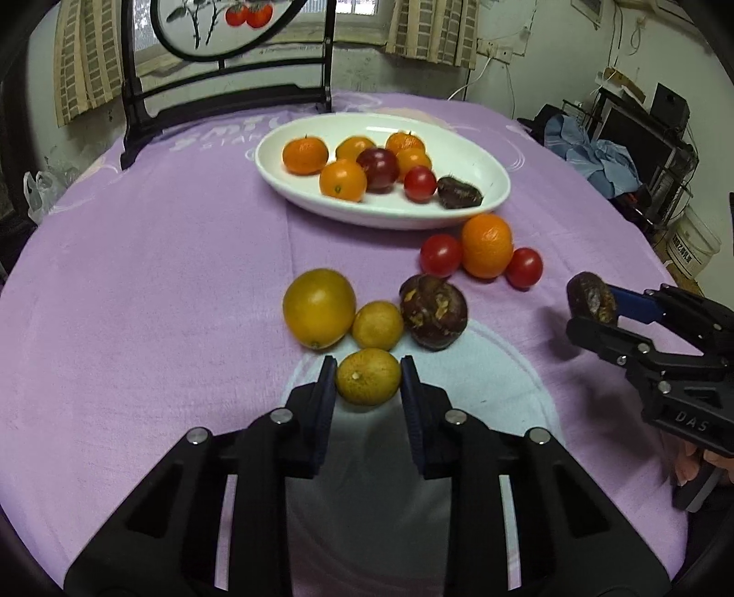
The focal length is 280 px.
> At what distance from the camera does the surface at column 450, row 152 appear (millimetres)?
Roughly 313 mm from the viewpoint.
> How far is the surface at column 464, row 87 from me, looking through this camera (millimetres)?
About 837 mm from the camera.
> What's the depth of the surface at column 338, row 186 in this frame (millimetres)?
About 197 mm from the camera.
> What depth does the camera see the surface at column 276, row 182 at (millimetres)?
Roughly 188 mm.
